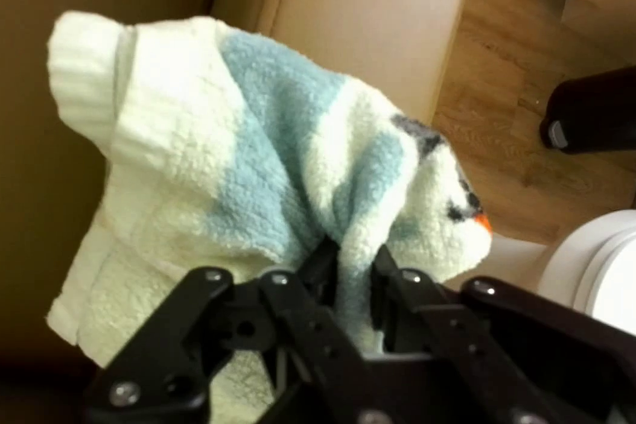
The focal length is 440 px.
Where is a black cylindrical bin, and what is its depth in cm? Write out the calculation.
Location: (597, 119)
Edges: (594, 75), (599, 150)
Apparent size = sqrt((599 - 594)**2 + (150 - 75)**2) = 75 px
Actual size ~ 18.6 cm
Distance from the camera = focal length * actual size / apparent size = 440 * 18.6 / 75 = 109.1 cm
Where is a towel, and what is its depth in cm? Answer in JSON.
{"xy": [267, 155], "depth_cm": 15.2}
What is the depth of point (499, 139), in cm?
112.9
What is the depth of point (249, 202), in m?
0.149
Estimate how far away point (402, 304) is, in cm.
11.7
